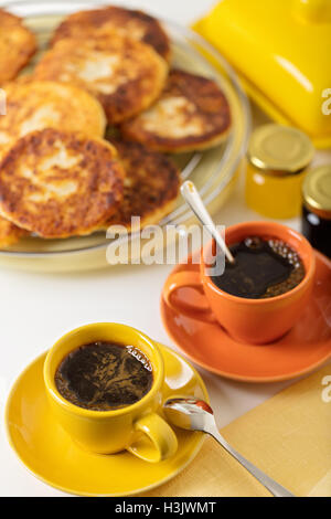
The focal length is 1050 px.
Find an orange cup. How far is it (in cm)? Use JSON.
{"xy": [241, 308], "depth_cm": 61.0}
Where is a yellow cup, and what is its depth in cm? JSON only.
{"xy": [120, 421], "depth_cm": 54.4}
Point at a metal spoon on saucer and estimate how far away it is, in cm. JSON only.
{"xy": [207, 424], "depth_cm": 57.4}
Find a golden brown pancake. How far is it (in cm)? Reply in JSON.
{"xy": [108, 72], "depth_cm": 81.2}
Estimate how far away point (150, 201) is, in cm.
72.3
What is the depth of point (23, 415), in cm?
58.7
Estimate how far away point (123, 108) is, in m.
0.779
